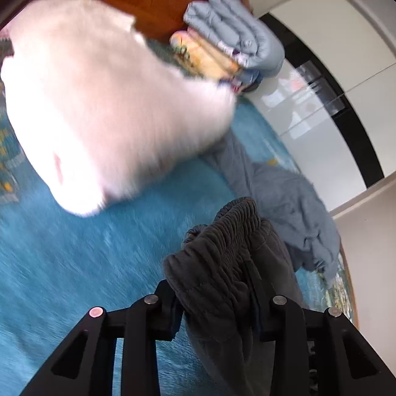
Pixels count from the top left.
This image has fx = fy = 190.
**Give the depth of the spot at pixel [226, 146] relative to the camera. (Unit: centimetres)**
Around 34.6cm.

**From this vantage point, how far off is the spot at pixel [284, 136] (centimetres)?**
About 158.4cm from the camera.

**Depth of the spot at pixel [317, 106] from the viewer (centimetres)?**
The spot at pixel [317, 106] sits about 133.6cm away.

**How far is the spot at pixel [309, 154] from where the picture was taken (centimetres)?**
The depth is 156.7cm.

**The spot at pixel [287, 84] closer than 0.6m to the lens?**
No.

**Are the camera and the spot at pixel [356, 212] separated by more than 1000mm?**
Yes.

